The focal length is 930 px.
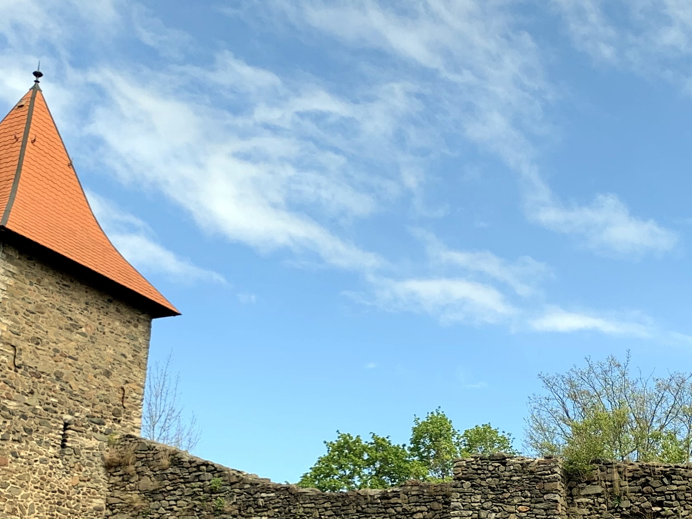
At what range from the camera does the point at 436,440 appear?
1297 inches

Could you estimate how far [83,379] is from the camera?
64.0 feet

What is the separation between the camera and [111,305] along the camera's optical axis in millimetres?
20498

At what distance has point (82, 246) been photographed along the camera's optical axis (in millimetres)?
20259

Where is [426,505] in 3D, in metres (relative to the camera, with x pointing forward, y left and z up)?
(16.48, -1.45, -4.44)

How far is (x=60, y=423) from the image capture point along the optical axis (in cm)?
1887

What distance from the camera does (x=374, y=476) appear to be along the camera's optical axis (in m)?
31.7

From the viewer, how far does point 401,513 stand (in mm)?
16601

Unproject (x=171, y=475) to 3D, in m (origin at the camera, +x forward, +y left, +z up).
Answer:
(19.14, 3.44, -4.37)

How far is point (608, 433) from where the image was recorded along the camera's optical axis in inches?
1077

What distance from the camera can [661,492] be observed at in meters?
14.3
